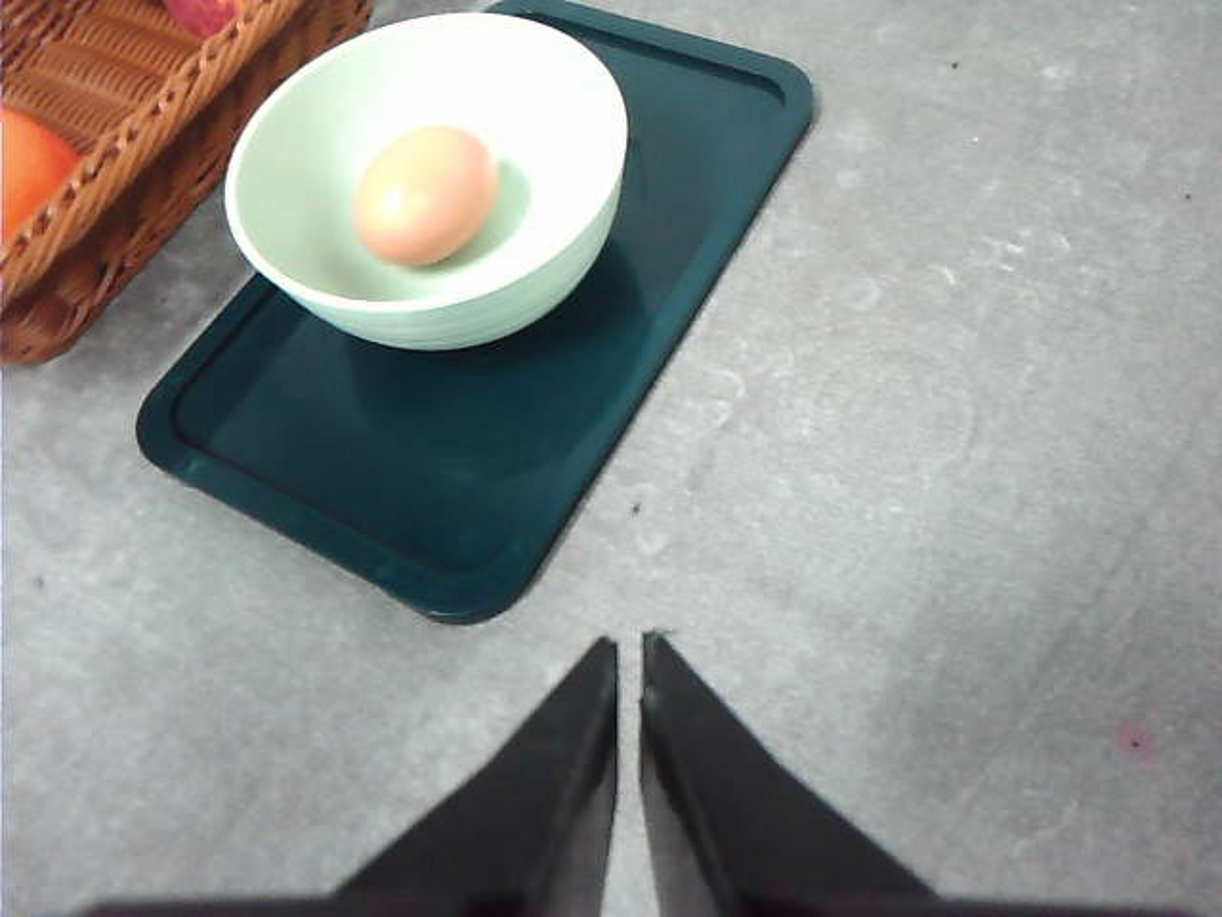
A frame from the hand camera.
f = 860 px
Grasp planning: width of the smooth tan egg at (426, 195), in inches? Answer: 2.2 in
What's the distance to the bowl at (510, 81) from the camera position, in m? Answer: 0.324 m
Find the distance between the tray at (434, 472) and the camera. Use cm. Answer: 29.6 cm
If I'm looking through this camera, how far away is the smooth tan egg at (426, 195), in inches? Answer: 11.8 in
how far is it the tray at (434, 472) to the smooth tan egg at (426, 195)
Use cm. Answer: 9.6 cm
